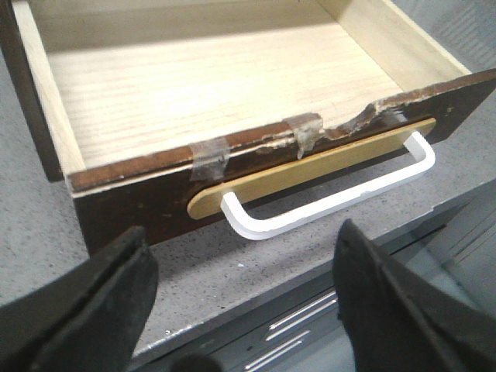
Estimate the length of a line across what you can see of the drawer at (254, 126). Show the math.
Real span ≈ 36.2 cm
Edge pixels: (29, 126), (457, 126)
Span in the image = 457 - 29 = 428 px
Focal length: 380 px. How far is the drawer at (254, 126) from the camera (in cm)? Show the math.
Depth = focal length × real span / span in the image = 380 × 36.2 / 428 = 32.1 cm
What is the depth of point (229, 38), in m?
0.363
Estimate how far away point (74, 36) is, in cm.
31.8
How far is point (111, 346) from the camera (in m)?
0.086
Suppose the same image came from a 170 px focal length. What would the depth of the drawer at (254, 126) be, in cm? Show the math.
Depth = focal length × real span / span in the image = 170 × 36.2 / 428 = 14.4 cm
